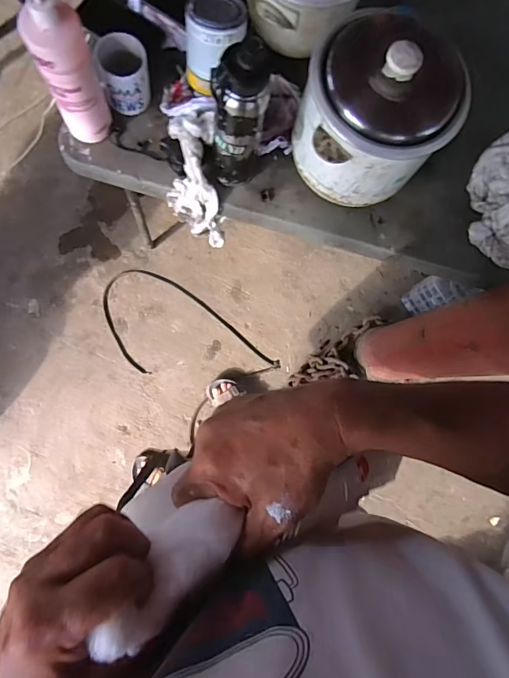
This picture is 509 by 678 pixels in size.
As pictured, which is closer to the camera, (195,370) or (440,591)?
(440,591)

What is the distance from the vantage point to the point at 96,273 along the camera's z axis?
1420 mm

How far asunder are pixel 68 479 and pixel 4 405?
1.031ft

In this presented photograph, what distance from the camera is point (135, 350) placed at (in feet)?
4.59

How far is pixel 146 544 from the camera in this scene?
266mm

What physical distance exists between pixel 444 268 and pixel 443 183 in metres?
0.17

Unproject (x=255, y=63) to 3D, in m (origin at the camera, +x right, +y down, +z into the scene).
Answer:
(0.001, -0.360, 0.561)

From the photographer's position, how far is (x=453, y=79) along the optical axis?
0.63 m

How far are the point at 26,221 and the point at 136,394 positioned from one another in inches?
27.10

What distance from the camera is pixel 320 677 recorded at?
18.9 cm

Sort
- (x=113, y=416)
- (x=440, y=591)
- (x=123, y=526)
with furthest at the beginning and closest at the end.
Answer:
(x=113, y=416) → (x=123, y=526) → (x=440, y=591)

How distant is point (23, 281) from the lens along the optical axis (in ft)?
4.61

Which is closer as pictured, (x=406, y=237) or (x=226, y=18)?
(x=226, y=18)

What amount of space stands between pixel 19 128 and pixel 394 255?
131.2 cm

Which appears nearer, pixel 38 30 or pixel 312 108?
pixel 38 30

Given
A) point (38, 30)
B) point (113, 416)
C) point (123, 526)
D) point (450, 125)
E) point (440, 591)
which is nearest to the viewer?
point (440, 591)

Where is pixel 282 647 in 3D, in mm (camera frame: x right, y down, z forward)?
(14, 155, 208)

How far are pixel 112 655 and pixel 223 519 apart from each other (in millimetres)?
91

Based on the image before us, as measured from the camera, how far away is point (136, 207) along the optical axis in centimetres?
110.3

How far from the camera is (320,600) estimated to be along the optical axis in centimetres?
22.7

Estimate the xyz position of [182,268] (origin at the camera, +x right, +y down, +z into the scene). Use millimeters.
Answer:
(-247, -242, 1451)

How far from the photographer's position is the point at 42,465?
132.4cm

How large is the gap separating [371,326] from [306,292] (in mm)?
246
